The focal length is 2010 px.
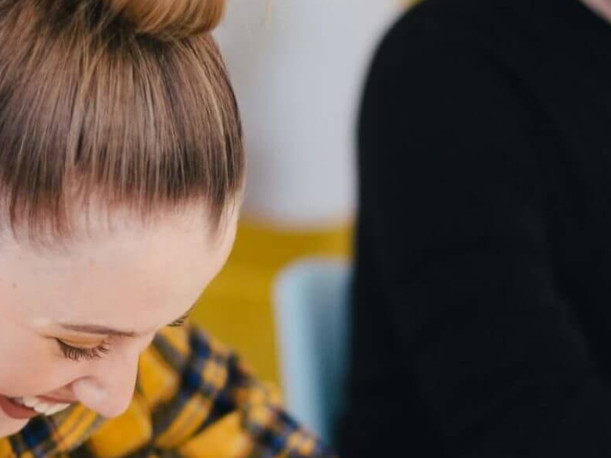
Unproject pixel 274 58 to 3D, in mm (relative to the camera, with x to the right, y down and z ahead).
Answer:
(-71, -383, 4512)

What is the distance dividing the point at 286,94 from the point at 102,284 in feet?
11.5

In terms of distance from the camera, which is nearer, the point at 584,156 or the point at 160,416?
the point at 160,416

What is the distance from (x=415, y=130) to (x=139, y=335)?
60 cm

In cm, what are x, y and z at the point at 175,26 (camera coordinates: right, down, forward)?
(-7, -10, 103)

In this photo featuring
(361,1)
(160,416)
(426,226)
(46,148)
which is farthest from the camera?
(361,1)

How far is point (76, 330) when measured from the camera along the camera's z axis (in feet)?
3.42

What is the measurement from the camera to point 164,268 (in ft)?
3.41

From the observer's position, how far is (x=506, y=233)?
1.57 metres

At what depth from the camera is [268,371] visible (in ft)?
9.52

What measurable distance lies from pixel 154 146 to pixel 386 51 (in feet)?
2.24

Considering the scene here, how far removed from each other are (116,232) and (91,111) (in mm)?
64

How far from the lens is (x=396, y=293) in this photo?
1.59m

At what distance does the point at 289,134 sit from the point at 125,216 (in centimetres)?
352

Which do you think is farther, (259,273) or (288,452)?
(259,273)

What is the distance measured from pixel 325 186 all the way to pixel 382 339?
2813mm

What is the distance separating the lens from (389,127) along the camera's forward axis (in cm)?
163

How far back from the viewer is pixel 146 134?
1016 millimetres

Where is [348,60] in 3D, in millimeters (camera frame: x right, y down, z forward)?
(93, -368, 4413)

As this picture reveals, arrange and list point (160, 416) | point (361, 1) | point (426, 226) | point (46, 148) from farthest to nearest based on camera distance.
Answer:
point (361, 1) > point (426, 226) > point (160, 416) > point (46, 148)

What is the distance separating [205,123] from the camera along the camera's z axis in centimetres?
104

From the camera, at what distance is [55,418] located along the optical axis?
4.09 ft

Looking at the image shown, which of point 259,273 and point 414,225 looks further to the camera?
point 259,273
